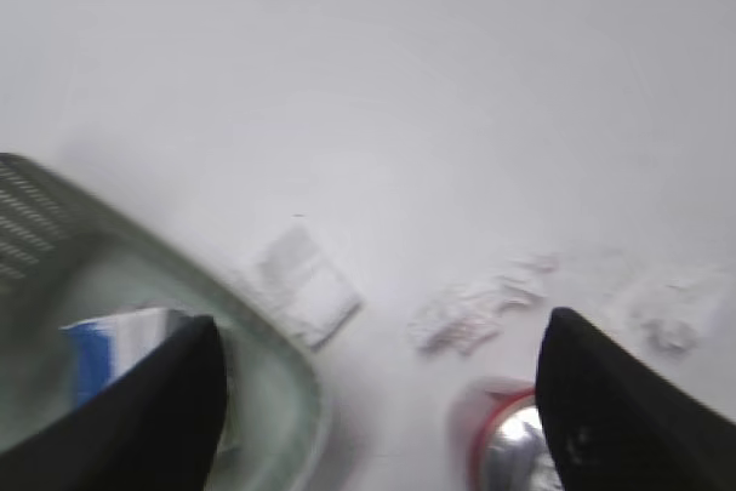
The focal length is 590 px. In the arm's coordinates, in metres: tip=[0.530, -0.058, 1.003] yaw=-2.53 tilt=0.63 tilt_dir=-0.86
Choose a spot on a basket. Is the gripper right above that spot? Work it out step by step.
Basket: at (76, 262)
Going straight down, the gripper lands at: (405, 359)
Error right in the image: about -0.191 m
Error up in the image: about 0.058 m
Image right, in the arm's axes = (cos(yaw), sin(yaw)) = (cos(-2.53), sin(-2.53)) = (-0.819, -0.574)
Image up, in the arm's axes = (-sin(yaw), cos(yaw)) = (0.574, -0.819)
Move = error right * image right + error up * image up = -0.191 * (-0.819, -0.574) + 0.058 * (0.574, -0.819) = (0.190, 0.062) m
New position = tip + move = (0.530, -0.058) + (0.190, 0.062) = (0.720, 0.004) m
Length of the move = sqrt(0.190^2 + 0.062^2) = 0.200 m
Lined up (within 0.02 m)? 0.200 >= 0.02, so no
